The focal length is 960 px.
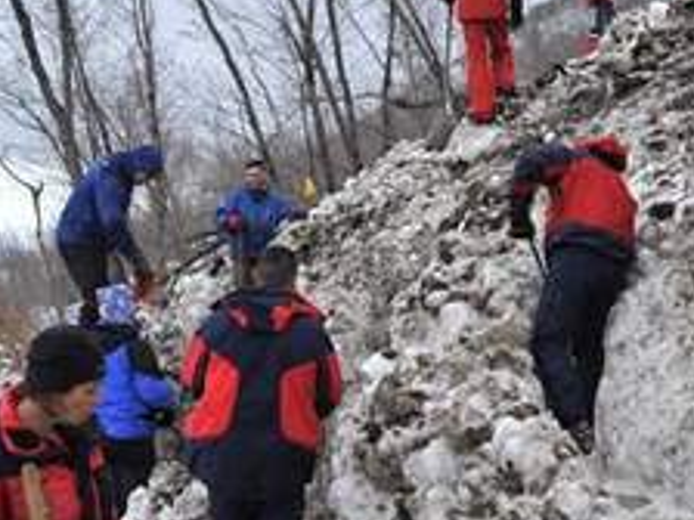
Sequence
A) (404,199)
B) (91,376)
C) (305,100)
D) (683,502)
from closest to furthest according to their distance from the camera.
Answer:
(91,376) → (683,502) → (404,199) → (305,100)

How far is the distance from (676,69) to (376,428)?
3.70 meters

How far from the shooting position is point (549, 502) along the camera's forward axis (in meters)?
3.93

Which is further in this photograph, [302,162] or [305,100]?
[302,162]

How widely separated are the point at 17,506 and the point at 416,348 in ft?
10.6

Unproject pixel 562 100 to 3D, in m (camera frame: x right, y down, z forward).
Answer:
(1.84, -1.35, 8.26)

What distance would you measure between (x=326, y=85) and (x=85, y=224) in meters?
8.15

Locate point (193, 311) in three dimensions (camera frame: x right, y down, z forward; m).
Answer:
(-1.49, 0.50, 9.32)

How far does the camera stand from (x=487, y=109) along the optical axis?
29.3 feet

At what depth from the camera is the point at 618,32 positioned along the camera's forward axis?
32.4ft

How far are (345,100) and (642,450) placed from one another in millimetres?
11996

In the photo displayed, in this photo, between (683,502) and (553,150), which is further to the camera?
(553,150)

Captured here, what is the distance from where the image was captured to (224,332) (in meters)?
4.45

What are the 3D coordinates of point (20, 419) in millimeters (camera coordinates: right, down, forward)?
(-1049, 514, 3053)

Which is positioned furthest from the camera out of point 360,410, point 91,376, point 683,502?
point 360,410

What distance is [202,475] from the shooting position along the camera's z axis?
4341 millimetres

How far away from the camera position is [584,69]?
886cm

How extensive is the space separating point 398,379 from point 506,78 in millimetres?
4439

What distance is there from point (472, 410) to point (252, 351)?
1241mm

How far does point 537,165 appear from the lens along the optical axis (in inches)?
197

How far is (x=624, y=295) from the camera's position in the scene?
16.1ft

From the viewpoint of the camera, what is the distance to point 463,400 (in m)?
5.00

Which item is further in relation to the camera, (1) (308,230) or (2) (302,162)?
(2) (302,162)
